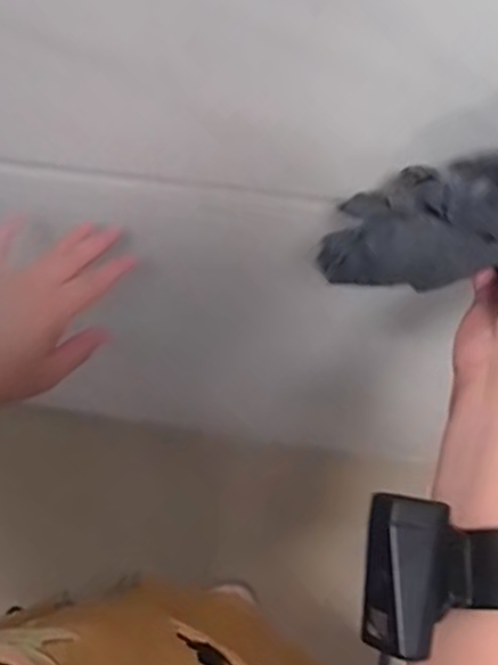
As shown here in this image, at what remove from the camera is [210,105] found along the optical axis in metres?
0.454

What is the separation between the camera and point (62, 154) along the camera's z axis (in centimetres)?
52.5

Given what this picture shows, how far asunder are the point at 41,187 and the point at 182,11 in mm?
237

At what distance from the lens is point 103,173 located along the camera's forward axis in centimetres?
54.2

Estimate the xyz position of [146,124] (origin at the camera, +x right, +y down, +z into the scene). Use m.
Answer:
(-0.069, -0.144, 0.489)

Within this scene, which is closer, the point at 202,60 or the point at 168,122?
the point at 202,60

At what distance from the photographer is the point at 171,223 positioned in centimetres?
60.4

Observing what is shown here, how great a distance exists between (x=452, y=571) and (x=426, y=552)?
1.6 centimetres

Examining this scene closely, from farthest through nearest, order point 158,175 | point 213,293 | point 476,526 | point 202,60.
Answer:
point 213,293
point 158,175
point 202,60
point 476,526

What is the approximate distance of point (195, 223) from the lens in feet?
1.942

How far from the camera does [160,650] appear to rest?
0.368 meters

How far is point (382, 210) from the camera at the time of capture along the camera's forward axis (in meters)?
0.390

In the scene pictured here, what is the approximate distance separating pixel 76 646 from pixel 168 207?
1.143 ft

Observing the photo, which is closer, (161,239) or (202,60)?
(202,60)

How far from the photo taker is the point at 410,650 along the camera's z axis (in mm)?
285

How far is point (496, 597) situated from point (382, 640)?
0.055 metres

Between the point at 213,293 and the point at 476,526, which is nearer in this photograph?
the point at 476,526

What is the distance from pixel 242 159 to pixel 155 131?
0.063 m

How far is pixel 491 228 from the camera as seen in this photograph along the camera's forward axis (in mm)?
344

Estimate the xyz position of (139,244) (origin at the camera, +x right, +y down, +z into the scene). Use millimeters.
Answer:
(-99, -81, 648)

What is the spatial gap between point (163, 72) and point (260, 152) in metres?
0.083

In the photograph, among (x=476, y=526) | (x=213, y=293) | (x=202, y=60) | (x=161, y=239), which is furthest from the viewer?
(x=213, y=293)

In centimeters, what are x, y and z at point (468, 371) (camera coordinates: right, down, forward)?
(11.5, 2.0, 34.1)
